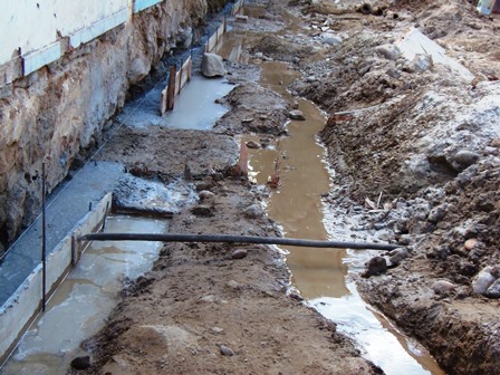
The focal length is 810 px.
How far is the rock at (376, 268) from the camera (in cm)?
417.6
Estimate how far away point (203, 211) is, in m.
4.807
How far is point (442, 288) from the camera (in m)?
3.599
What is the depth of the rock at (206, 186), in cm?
536.4
